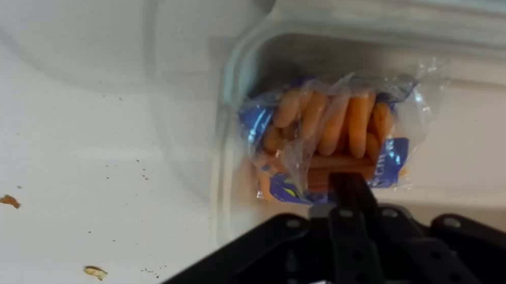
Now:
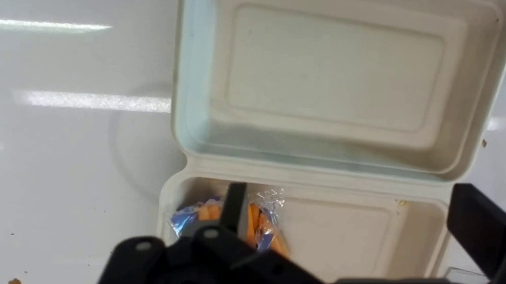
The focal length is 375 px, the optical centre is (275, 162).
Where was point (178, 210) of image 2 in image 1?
[250, 99]
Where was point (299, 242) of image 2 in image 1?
[422, 148]
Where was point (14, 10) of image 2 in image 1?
out of view
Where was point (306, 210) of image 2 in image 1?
[446, 98]
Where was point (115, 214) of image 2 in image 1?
[138, 105]
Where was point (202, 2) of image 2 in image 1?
out of view
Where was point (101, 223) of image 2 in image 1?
[118, 118]
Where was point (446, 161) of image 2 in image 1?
out of view
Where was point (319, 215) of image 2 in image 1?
[465, 107]
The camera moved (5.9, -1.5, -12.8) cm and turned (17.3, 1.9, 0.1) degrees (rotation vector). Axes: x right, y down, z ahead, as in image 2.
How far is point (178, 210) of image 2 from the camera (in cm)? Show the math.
In image 1: (250, 99)
Lens distortion: small
With the camera's turn undone = (250, 99) rotated by (-17.3, -1.9, -0.1) degrees = (238, 213)
Disparity in x = 238 - 178 = 60 px
Pixels from centre = 238 - 275 = -37 px
Depth = (focal length * move right - pixels from centre * move ahead) / disparity = (375 * 5.9 - (-37) * (-12.8)) / 60 = (2212.5 - 473.6) / 60 = 1738.9 / 60 = 29.0 cm
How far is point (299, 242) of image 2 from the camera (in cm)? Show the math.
In image 1: (422, 148)
Lens distortion: small
With the camera's turn undone = (422, 148) rotated by (-17.3, -1.9, -0.1) degrees = (413, 263)
Disparity in x = 413 - 299 = 114 px
Pixels from centre = 413 - 275 = 138 px
Depth = (focal length * move right - pixels from centre * move ahead) / disparity = (375 * 5.9 - 138 * (-12.8)) / 114 = (2212.5 - (-1766.4)) / 114 = 3978.9 / 114 = 34.9 cm
